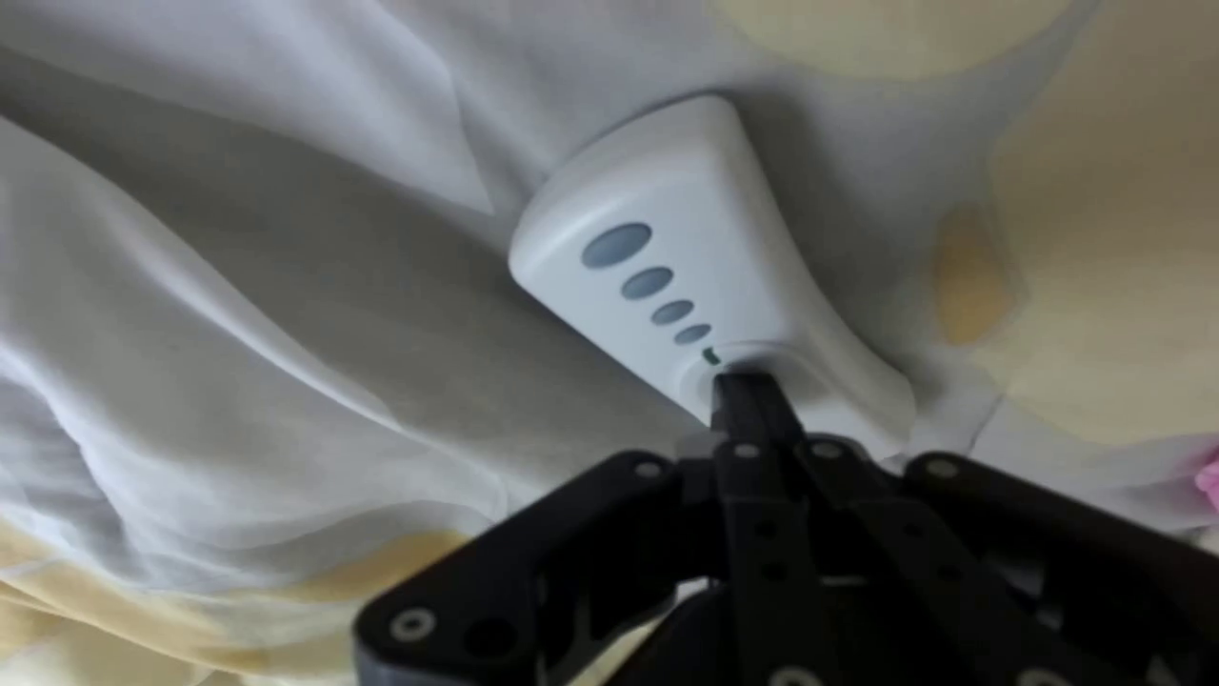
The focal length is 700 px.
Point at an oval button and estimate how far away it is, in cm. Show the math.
Pixel: (647, 282)
Edge pixels: (623, 295), (671, 271)
Apparent size = √((671 − 623)² + (295 − 271)²) = 54 px
Real size ≈ 1.2 cm
Depth = focal length × real size / apparent size = 700 × 1.2 / 54 = 15.6 cm
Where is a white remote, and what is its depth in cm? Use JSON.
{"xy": [733, 275], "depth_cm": 15.3}
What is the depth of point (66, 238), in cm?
13.3
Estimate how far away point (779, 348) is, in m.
0.166
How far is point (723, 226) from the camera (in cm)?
14.7
